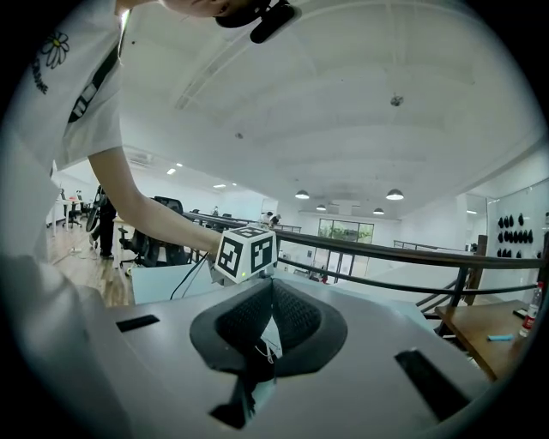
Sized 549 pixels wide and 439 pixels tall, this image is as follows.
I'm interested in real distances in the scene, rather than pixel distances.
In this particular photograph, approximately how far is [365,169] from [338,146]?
139.5cm

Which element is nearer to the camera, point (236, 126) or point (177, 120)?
point (177, 120)

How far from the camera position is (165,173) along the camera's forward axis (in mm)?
5231

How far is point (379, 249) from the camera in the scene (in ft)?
2.01

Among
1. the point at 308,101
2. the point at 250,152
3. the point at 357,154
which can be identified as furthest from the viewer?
the point at 250,152

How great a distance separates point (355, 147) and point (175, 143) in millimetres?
4634

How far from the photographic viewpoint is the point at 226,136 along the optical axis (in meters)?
3.17

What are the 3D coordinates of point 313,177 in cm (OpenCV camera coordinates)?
(161.2, -161.5, 509.3)

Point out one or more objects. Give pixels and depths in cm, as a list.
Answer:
- dark railing [386, 251]: 59.1 cm

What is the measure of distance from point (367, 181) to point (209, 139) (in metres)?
5.43

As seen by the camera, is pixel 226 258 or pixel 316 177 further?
pixel 316 177

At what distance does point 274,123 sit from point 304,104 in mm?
931

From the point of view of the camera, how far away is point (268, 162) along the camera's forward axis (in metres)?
4.59

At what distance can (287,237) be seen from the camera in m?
0.93

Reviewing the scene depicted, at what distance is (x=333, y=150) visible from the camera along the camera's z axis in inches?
131.04

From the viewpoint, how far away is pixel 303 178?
5.44 metres

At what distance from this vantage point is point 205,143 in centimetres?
294.6

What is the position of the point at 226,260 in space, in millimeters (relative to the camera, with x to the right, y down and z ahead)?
(-71, 66, 183)
